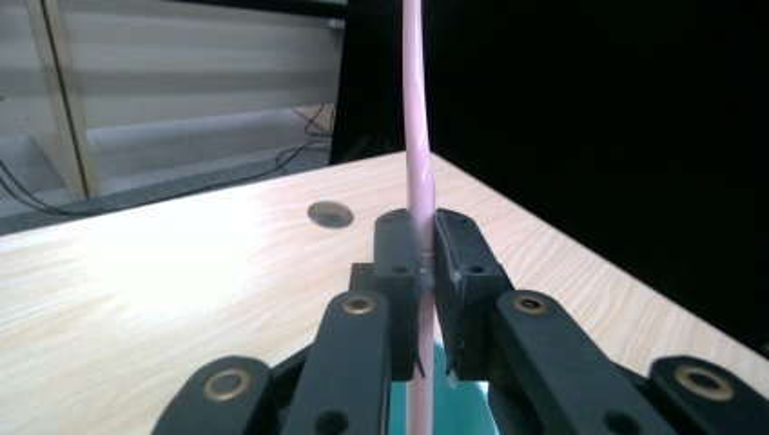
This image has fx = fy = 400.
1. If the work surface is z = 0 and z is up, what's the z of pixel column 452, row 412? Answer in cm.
7.6 cm
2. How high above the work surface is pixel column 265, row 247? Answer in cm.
0.0 cm
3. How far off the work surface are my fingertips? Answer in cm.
17.4 cm
